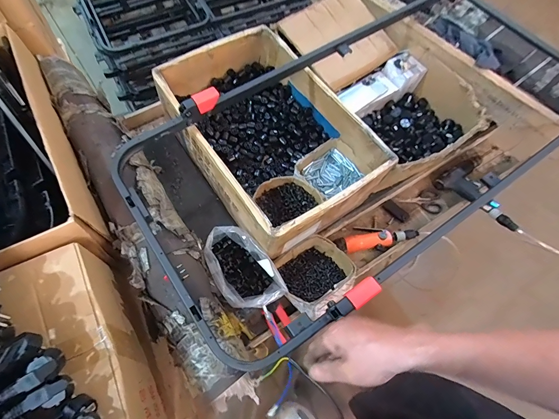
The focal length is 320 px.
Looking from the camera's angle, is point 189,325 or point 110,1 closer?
point 189,325

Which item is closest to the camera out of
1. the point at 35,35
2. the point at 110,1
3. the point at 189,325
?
the point at 189,325

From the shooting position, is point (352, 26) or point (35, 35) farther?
point (352, 26)

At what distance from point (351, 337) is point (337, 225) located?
45.0 centimetres

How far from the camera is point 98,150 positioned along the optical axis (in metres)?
0.62

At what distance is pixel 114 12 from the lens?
1.55m

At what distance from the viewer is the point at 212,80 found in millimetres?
883

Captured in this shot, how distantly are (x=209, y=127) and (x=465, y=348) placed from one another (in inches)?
28.28

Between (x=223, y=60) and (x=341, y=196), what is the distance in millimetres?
505

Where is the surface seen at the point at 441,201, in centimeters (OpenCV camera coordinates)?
(43.7, -2.2, 93.9)

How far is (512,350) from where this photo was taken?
0.36 metres

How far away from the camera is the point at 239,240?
0.70 m

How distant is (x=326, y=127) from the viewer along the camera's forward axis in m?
0.86

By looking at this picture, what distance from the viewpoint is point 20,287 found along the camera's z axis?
1.481 feet

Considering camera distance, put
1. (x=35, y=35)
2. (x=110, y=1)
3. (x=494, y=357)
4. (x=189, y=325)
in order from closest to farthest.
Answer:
(x=494, y=357)
(x=189, y=325)
(x=35, y=35)
(x=110, y=1)

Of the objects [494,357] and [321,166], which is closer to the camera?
[494,357]

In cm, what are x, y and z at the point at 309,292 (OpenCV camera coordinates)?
(6.4, 18.7, 73.0)

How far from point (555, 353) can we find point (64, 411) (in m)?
0.55

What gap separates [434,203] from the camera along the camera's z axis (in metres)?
0.93

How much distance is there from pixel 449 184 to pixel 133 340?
85.7 cm

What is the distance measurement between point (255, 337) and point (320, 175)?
0.43 m

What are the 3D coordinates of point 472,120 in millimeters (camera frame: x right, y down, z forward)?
(495, -231, 897)

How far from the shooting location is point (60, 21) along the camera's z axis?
2.05 meters
